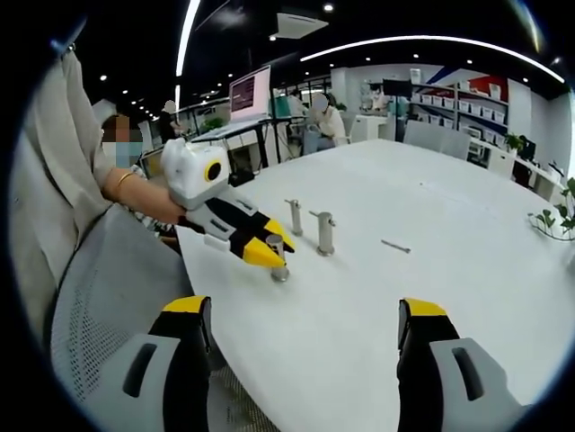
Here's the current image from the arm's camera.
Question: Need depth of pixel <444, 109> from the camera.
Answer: 10.3 ft

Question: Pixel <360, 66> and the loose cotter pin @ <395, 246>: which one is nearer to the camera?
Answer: The loose cotter pin @ <395, 246>

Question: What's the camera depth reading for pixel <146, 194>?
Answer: 0.7 ft

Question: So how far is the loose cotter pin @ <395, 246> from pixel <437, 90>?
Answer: 18.2 ft

